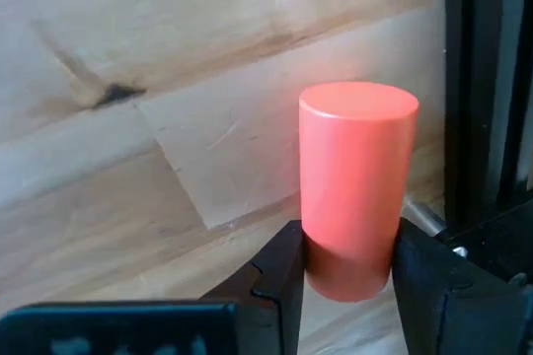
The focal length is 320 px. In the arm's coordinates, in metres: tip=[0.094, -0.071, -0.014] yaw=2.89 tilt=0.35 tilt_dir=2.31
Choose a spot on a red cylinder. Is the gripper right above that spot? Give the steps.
Red cylinder: pixel (355, 177)
Where the gripper would land: (344, 233)
Offset right in the image ≈ -0.005 m (as if seen from straight overhead; perspective puts the point's pixel right of the landing spot)
Offset up in the image ≈ 0.033 m
Image right, in the arm's axes = (cos(yaw), sin(yaw)) = (cos(2.89), sin(2.89)) = (-0.969, 0.249)
Image up, in the arm's axes = (-sin(yaw), cos(yaw)) = (-0.249, -0.969)
Move = offset right · image right + offset up · image up = -0.005 · (-0.969, 0.249) + 0.033 · (-0.249, -0.969) = (-0.003, -0.033) m
Goal = tip + move = (0.094, -0.071) + (-0.003, -0.033) = (0.091, -0.104) m
Distance to move = √((-0.003)² + (-0.033)²) = 0.033 m
Lined up (within 0.02 m)? 0.033 ≥ 0.02, so no
